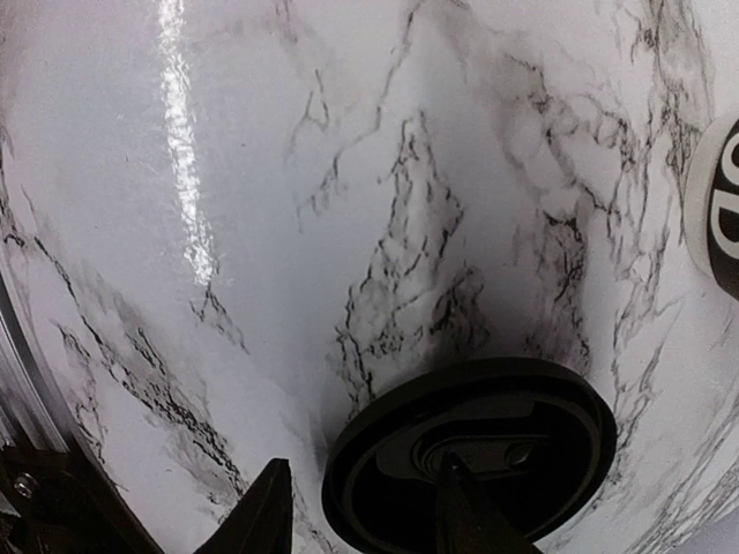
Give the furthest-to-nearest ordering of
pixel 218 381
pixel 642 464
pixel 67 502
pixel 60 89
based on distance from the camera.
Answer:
pixel 642 464, pixel 67 502, pixel 218 381, pixel 60 89

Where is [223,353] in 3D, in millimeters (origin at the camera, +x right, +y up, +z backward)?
(-37, -21, -102)

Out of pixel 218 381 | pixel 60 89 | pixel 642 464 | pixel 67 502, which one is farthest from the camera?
pixel 642 464

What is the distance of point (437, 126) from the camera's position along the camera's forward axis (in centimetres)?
8.6

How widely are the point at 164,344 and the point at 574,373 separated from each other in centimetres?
11.9

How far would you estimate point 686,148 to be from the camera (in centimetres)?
9.2

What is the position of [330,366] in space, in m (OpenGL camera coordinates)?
(-0.008, -0.025, -0.106)

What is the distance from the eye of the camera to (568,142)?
89mm

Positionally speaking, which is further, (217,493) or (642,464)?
(642,464)

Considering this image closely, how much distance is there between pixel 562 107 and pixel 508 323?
0.198ft

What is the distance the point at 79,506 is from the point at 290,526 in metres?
0.118

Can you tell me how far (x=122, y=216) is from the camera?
0.283ft

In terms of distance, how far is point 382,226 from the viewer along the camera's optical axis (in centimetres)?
9.4

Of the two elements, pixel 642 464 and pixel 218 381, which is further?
pixel 642 464

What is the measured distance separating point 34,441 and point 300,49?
173mm

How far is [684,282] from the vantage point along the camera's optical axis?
110 mm

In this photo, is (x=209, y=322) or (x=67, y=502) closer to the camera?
(x=209, y=322)

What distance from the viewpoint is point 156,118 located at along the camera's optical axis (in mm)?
79

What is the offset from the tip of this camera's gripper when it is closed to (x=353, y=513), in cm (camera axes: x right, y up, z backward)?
(-0.3, -2.1, -1.4)

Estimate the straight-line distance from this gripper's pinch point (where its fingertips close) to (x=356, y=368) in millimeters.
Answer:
30

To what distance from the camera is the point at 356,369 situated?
0.108 m

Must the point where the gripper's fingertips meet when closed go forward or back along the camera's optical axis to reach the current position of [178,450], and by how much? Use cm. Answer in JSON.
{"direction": "forward", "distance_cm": 2.1}

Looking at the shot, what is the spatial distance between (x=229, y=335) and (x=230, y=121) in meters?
0.054

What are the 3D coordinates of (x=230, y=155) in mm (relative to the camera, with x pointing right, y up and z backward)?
(-29, 27, -84)

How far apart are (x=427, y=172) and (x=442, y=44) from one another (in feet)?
0.101

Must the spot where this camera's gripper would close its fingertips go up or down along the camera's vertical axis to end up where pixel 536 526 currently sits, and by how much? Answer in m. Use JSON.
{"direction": "down", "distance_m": 0.037}

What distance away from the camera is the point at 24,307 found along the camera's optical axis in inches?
3.63
